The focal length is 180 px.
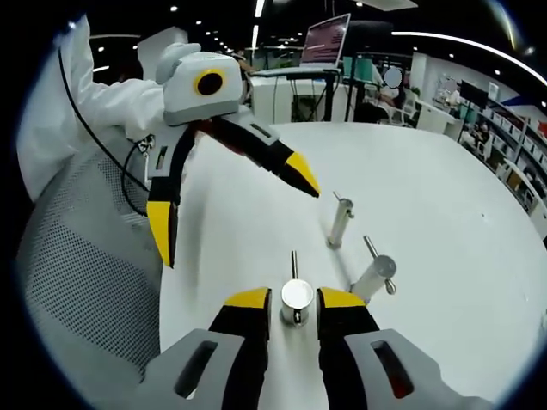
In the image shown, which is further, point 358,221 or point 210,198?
point 210,198

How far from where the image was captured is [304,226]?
0.722 ft

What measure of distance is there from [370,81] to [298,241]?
1837 millimetres

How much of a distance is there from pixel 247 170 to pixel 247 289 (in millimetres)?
212

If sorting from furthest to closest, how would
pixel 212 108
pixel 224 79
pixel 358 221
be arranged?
pixel 358 221, pixel 212 108, pixel 224 79

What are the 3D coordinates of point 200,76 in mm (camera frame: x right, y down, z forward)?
(-60, -103, 113)

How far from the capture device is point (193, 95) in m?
0.125

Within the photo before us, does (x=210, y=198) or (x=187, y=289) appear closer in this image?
(x=187, y=289)

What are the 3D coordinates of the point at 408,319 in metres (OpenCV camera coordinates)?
(0.131, 0.113, 0.119)

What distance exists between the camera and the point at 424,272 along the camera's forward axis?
0.153 meters

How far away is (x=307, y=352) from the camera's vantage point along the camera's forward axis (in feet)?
0.378

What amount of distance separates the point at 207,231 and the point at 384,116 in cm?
233.3

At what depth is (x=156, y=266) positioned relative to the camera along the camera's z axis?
0.686 feet

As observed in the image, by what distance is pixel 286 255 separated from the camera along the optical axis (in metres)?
0.191

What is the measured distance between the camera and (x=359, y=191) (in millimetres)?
265

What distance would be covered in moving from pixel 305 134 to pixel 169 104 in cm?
37.5

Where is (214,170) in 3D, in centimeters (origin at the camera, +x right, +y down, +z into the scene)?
(-11.0, -6.5, 33.0)

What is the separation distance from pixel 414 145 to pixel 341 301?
575mm

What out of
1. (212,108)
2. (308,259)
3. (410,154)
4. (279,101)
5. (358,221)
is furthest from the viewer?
(279,101)

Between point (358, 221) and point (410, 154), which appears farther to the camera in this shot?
point (410, 154)

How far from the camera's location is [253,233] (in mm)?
216

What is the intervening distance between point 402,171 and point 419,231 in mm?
169

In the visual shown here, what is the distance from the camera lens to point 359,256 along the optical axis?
182 mm
